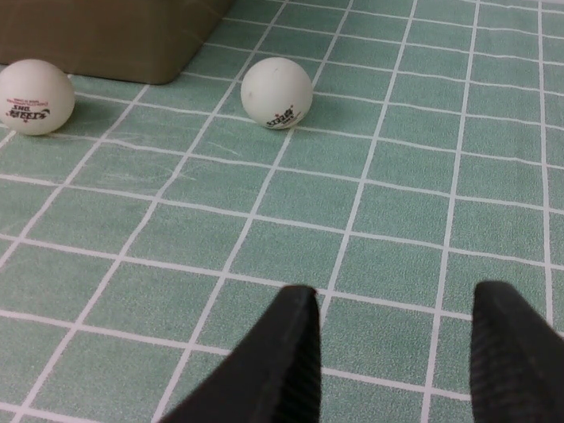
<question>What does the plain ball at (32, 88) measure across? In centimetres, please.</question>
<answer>My estimate is 4.1 cm.</answer>
